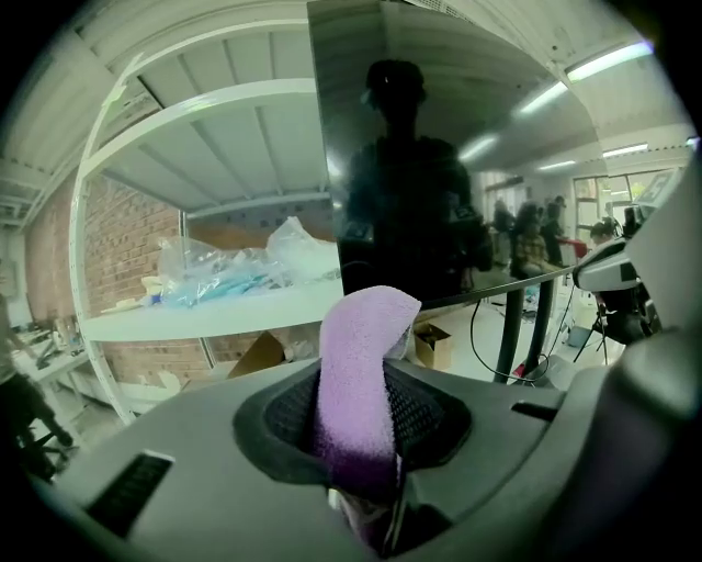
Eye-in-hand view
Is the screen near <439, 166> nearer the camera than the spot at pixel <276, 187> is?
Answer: yep
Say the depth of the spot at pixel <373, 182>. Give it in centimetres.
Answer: 16.7 cm
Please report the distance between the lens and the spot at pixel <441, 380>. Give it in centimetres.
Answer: 6.6 cm
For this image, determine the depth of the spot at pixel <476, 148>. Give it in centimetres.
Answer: 16.1 cm
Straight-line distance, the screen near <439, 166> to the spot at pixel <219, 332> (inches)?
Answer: 14.8 in
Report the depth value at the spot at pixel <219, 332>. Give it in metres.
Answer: 0.206 m
